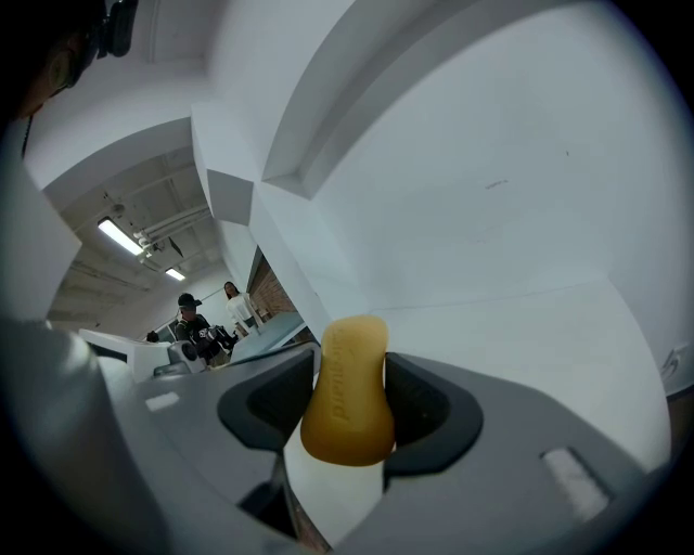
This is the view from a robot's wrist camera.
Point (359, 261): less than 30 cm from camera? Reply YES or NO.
NO

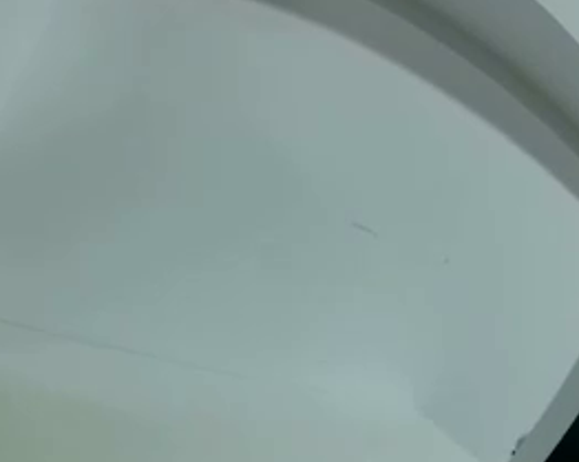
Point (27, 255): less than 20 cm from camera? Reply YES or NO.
NO

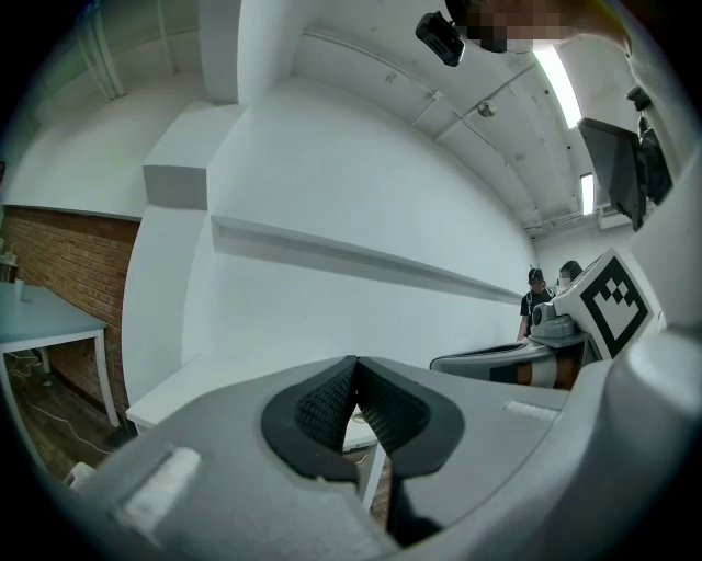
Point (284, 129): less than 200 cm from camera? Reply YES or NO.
YES

